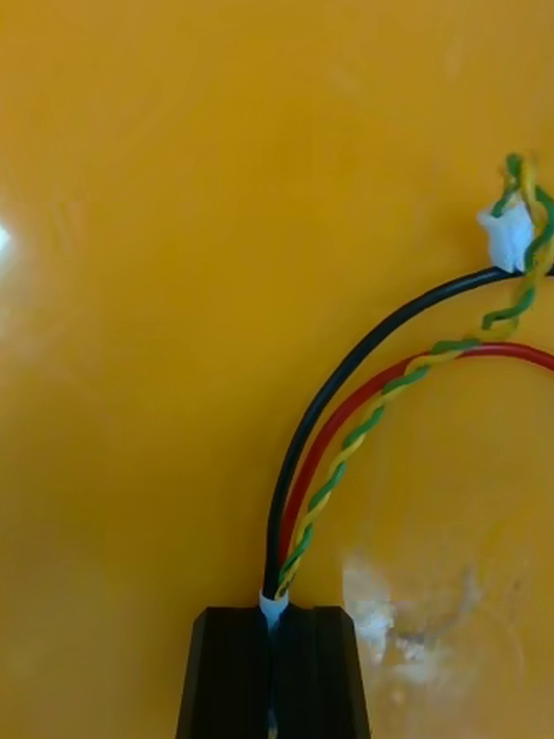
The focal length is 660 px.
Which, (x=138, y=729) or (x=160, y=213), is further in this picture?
(x=138, y=729)

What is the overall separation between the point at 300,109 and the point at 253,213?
0.048 feet

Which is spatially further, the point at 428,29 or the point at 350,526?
the point at 350,526

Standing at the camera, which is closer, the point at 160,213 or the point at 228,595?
the point at 160,213

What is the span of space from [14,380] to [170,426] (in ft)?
0.075

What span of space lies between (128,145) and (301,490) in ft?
0.177

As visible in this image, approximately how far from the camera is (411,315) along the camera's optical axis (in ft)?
0.293

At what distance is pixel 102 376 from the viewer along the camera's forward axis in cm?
9.3

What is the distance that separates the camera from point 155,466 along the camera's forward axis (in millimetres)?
97

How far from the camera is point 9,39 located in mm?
77

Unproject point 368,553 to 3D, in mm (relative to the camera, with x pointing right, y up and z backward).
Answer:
(14, -28, -103)

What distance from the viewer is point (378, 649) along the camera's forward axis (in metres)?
0.109

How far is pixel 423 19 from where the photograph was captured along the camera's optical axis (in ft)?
0.251

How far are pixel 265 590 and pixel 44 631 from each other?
3.6 centimetres

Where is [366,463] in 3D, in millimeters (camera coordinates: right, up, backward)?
(13, -14, -98)

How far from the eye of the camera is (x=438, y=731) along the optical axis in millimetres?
115

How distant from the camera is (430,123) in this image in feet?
0.266

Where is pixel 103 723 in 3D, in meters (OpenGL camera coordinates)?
(-0.029, -0.059, -0.114)

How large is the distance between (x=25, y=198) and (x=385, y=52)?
5.0cm

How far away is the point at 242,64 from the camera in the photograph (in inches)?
3.08

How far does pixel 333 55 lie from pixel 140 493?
0.067 meters
